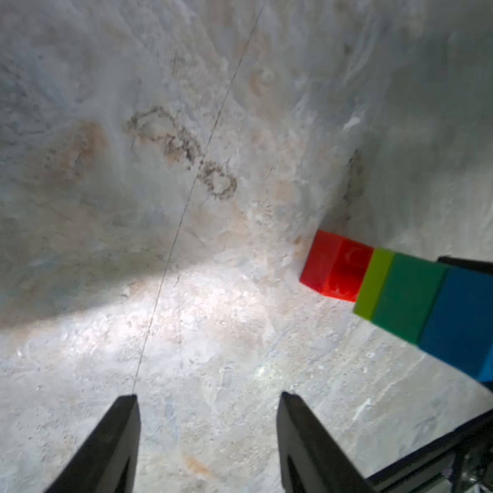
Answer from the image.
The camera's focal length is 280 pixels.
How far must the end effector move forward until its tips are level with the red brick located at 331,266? The forward offset of the red brick located at 331,266 from the gripper's fingertips along the gripper's axis is 6.9 cm.
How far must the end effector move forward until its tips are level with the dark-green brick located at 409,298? The forward offset of the dark-green brick located at 409,298 from the gripper's fingertips along the gripper's axis is 3.3 cm.
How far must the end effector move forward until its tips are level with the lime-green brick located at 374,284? The forward offset of the lime-green brick located at 374,284 from the gripper's fingertips along the gripper's axis is 4.6 cm.
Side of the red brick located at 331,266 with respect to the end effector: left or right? In this image, the red brick located at 331,266 sits on the gripper's right.
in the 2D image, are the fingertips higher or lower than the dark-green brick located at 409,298 In the 2D image, the fingertips appear lower than the dark-green brick located at 409,298.
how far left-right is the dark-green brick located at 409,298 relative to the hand Seen from the wrist camera, the dark-green brick located at 409,298 is offset from the fingertips by 8.5 cm to the right.
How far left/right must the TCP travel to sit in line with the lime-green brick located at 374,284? The left/right displacement of the lime-green brick located at 374,284 relative to the tool tip is 7.9 cm to the right.
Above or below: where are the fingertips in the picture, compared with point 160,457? In the picture, the fingertips are above point 160,457.
